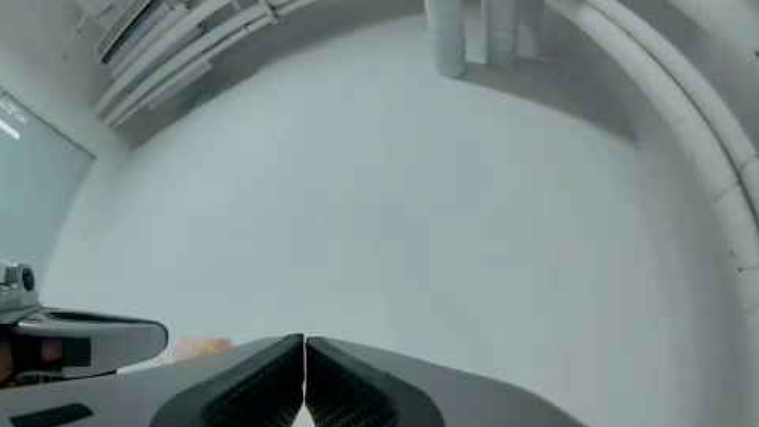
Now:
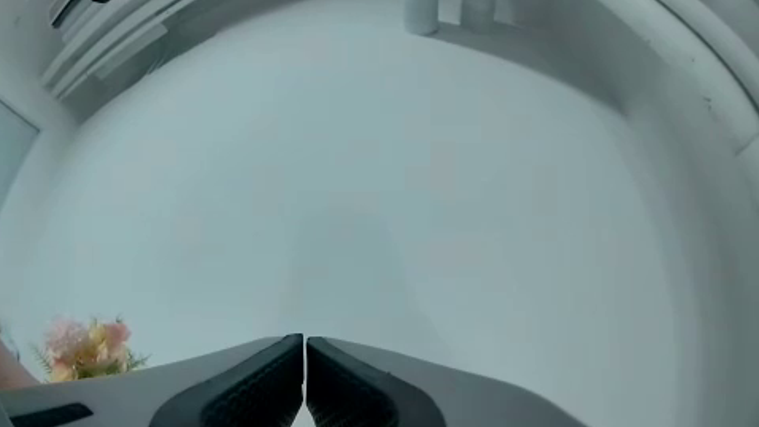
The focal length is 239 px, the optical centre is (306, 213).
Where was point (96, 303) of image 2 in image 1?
[171, 319]
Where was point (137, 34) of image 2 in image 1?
[185, 71]
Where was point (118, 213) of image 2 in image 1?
[188, 240]
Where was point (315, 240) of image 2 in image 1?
[367, 270]
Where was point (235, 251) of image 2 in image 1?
[302, 278]
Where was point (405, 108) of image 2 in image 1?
[438, 155]
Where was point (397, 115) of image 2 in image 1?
[432, 162]
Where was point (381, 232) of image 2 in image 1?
[420, 264]
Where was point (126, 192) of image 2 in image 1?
[194, 222]
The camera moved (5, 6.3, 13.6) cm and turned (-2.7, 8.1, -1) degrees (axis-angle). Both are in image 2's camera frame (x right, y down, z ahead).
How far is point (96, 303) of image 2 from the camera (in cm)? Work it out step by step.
Match in image 1: (171, 319)
Lens distortion: too large to triangulate
Depth ≈ 59.1 cm
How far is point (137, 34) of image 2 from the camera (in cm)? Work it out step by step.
Match in image 1: (185, 71)
Lens distortion: too large to triangulate
Depth ≈ 114.5 cm
